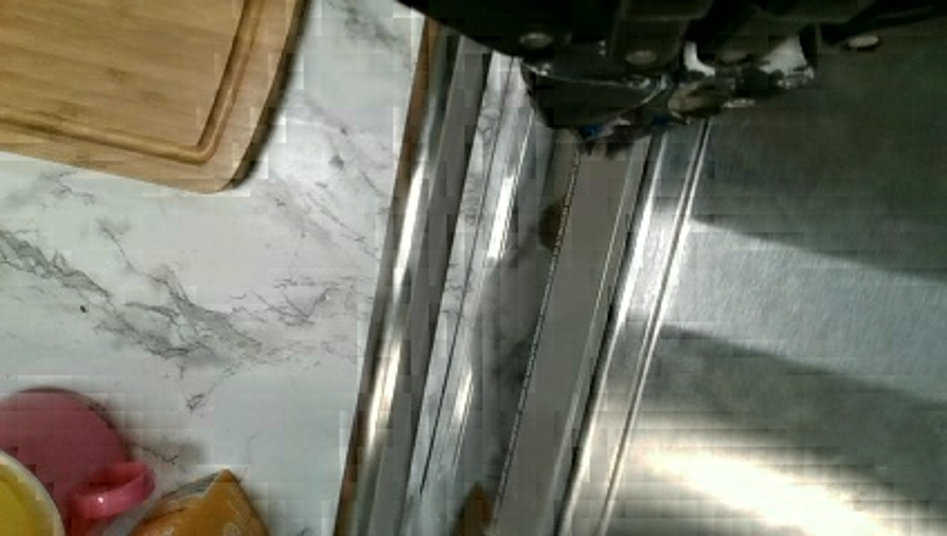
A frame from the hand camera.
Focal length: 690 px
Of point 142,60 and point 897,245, point 897,245 is higher.
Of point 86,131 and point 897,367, point 86,131 is lower.
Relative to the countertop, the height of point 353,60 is 0.0 cm.
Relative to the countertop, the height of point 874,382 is 21.5 cm.
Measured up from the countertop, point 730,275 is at 21.0 cm.
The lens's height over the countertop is 39.4 cm.
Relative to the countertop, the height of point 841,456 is 21.6 cm.
